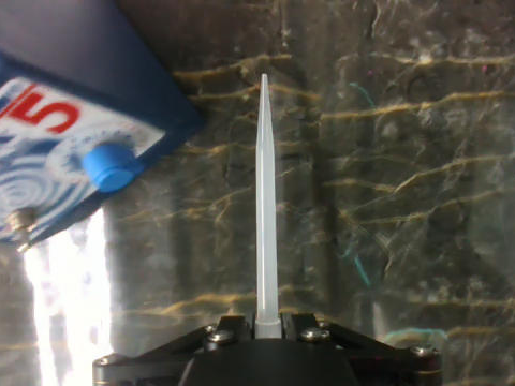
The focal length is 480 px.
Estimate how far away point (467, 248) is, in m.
0.295
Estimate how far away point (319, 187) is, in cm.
29.9
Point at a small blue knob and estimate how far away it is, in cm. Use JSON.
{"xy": [112, 164], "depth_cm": 22.9}
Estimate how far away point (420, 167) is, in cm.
28.8
